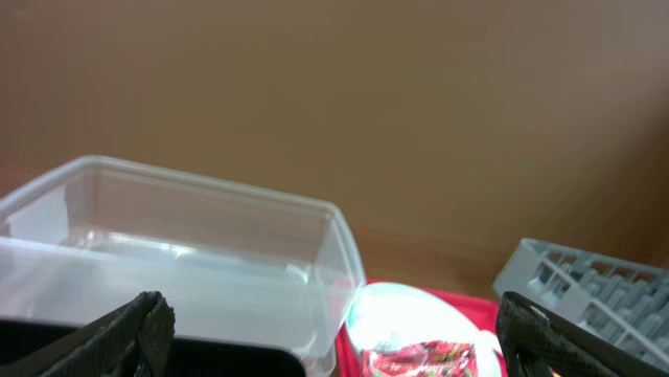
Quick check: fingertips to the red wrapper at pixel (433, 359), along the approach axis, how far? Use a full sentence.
Along where the gripper points, the separation between its tips and the red wrapper at pixel (433, 359) is 158 mm.
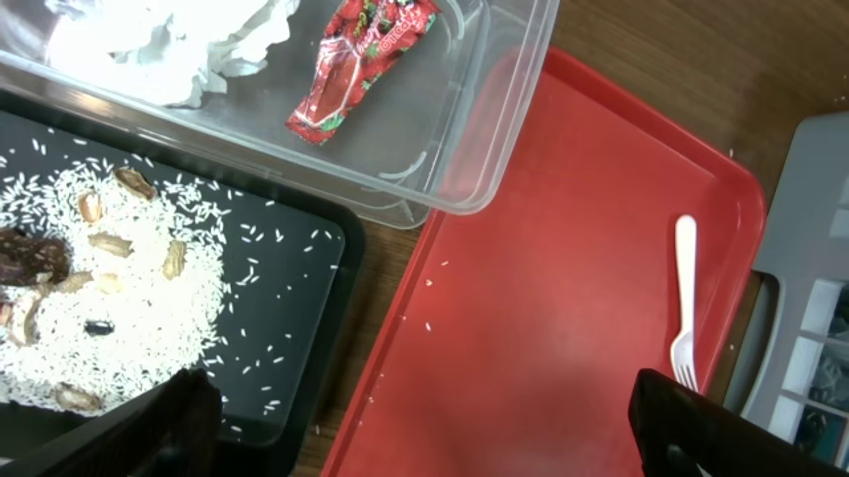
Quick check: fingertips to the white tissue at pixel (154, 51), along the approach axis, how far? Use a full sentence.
Along where the gripper points, the separation between its tips and the white tissue at pixel (154, 51) is 204 mm.
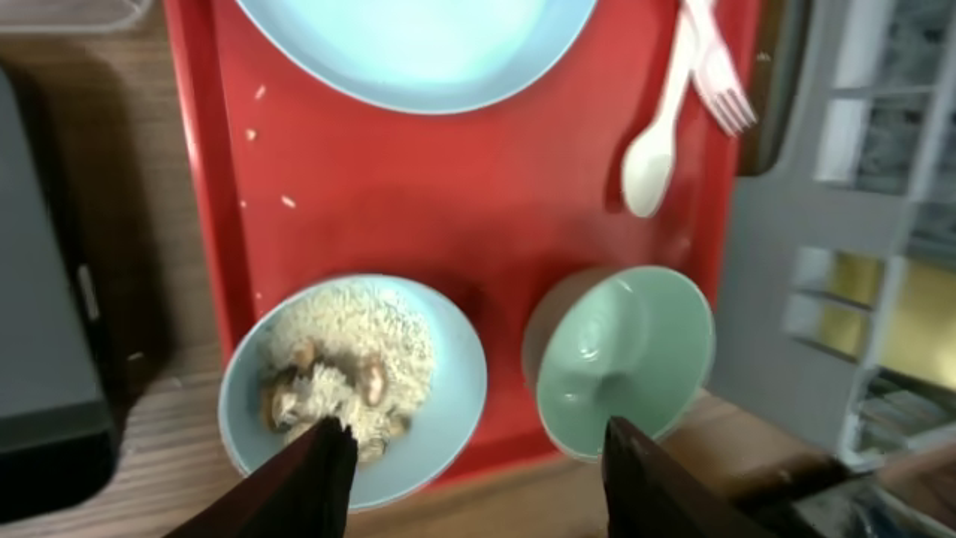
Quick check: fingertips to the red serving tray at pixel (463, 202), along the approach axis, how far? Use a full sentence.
Along where the gripper points, the separation between its tips and the red serving tray at pixel (463, 202) is 178 mm.
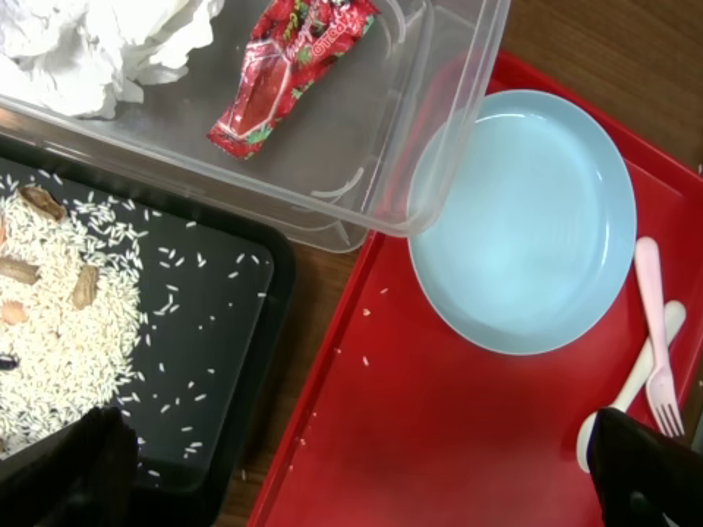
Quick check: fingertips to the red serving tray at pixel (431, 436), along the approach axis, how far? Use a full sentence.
Along where the gripper points, the separation between its tips and the red serving tray at pixel (431, 436) is 180 mm.
